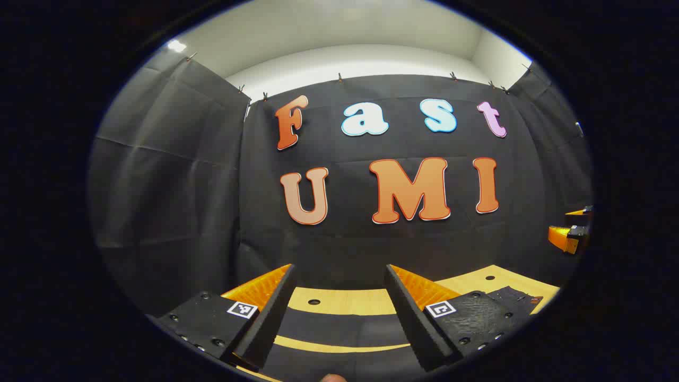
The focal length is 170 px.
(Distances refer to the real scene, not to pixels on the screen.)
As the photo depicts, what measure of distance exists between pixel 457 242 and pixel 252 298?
70.8 cm

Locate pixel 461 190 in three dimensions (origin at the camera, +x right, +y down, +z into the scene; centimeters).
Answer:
(48.1, -2.0, 54.4)

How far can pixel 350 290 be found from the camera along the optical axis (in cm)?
61.5

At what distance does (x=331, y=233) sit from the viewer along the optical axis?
713 mm

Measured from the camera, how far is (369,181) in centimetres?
66.5

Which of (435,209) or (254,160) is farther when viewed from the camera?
(254,160)

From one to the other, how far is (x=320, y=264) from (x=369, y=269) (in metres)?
0.227

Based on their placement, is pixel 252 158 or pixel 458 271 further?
pixel 252 158

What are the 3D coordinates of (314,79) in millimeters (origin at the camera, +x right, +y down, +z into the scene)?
(-148, -779, 789)

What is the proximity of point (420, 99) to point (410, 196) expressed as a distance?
51.8cm

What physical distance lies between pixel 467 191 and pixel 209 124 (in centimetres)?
128.7

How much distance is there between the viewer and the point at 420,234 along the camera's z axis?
1.919 ft

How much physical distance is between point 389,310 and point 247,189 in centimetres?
94.5

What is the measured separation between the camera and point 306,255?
744mm

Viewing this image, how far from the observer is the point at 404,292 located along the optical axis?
8.3 cm

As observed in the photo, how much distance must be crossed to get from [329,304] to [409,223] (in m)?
0.461

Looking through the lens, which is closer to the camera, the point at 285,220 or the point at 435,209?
the point at 435,209

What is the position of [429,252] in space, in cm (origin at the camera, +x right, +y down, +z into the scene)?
(35.7, 25.8, 56.8)

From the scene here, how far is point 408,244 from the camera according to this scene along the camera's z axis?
23.69 inches

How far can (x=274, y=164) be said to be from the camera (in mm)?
810

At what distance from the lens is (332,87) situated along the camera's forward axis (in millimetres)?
731
